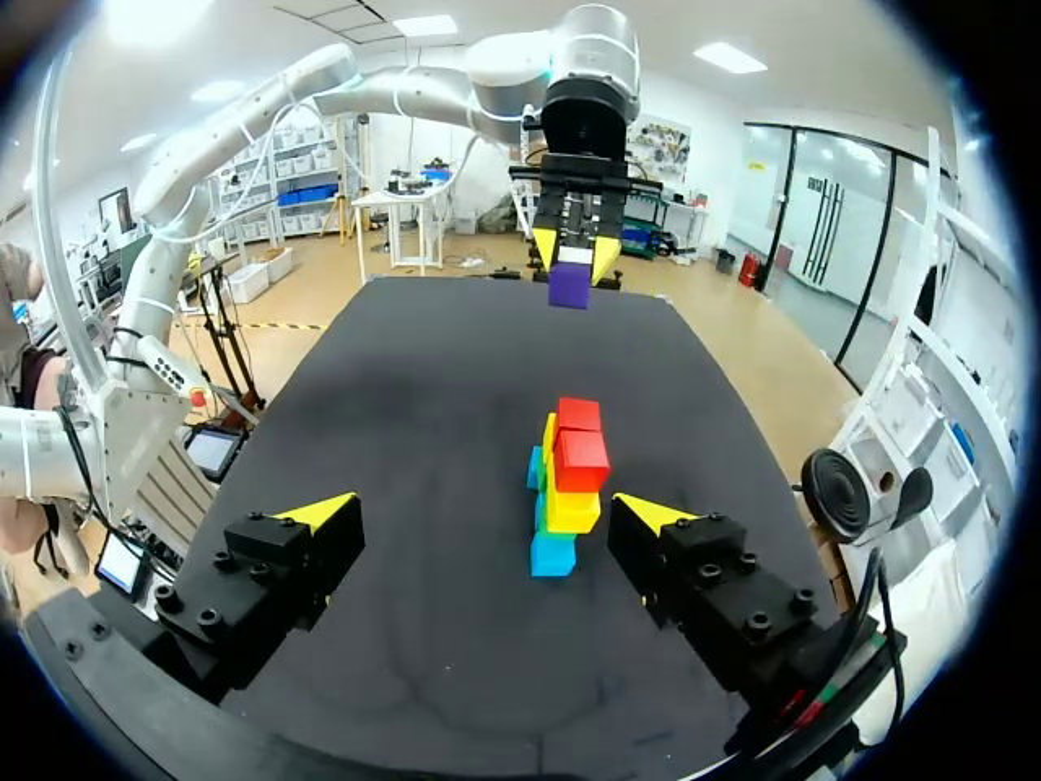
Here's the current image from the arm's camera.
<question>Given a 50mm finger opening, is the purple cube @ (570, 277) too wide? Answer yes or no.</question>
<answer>No.</answer>
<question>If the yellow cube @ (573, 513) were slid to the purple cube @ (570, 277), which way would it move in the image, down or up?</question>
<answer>Up.</answer>
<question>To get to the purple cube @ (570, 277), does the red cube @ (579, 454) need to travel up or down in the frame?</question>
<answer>Up.</answer>
